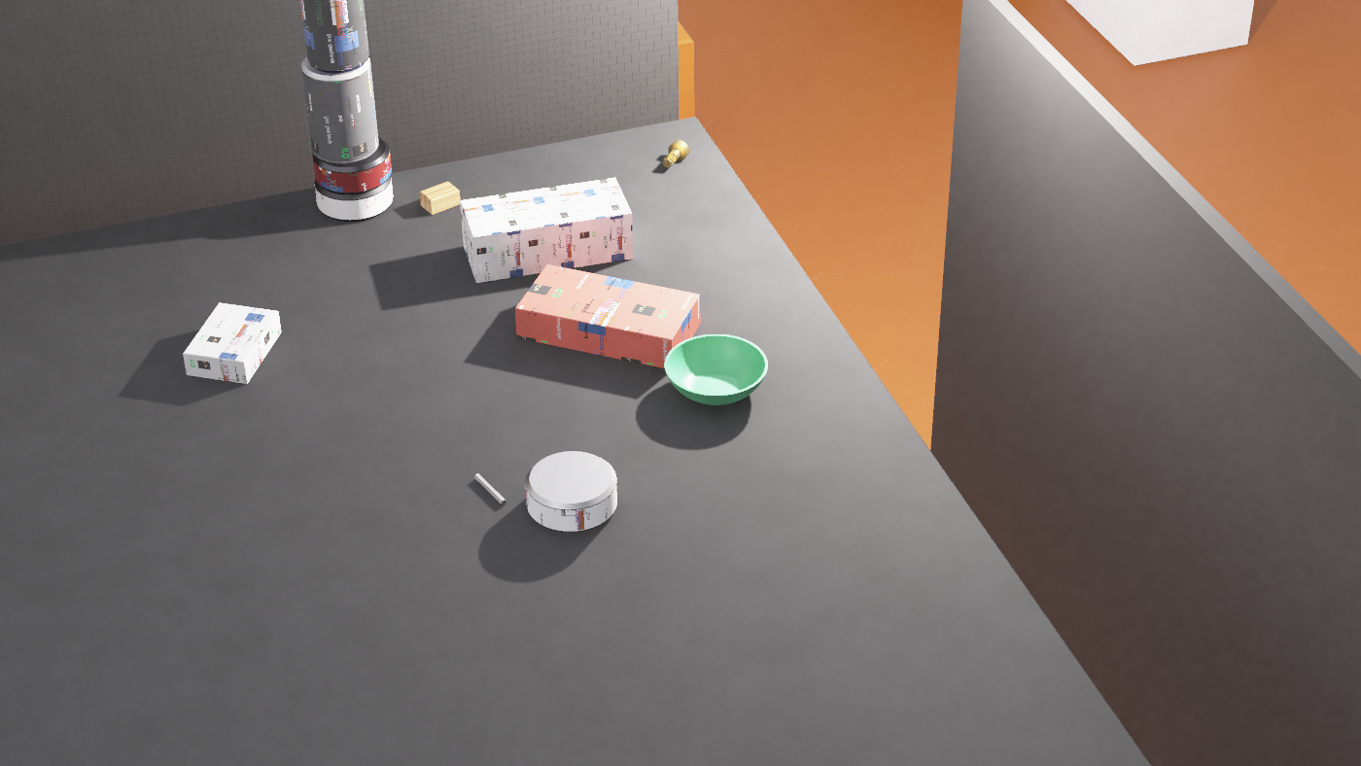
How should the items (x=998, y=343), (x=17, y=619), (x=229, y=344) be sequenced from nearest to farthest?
(x=17, y=619)
(x=229, y=344)
(x=998, y=343)

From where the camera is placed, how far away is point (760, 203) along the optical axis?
3710 mm

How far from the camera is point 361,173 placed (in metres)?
2.509

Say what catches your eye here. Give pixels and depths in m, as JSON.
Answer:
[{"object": "block", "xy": [439, 197], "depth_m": 2.550}, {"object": "bolt", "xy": [676, 153], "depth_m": 2.627}]

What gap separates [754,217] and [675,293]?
0.734 feet

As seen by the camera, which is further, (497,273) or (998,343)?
(998,343)

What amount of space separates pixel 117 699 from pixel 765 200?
6.403ft

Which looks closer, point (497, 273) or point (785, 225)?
point (497, 273)

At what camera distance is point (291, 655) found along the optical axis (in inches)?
78.52

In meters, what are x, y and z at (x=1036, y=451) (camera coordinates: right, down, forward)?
(0.441, 0.085, 2.841)

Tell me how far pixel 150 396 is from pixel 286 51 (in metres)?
0.503

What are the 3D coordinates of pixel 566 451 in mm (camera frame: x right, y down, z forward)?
(-108, 65, 2162)

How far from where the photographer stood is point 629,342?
7.607ft

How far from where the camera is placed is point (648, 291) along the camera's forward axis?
236.6 centimetres

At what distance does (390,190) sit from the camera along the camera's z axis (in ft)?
8.396

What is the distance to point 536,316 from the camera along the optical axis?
234.1 cm

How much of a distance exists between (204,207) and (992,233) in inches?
37.54

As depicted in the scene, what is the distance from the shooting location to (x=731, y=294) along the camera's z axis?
95.60 inches
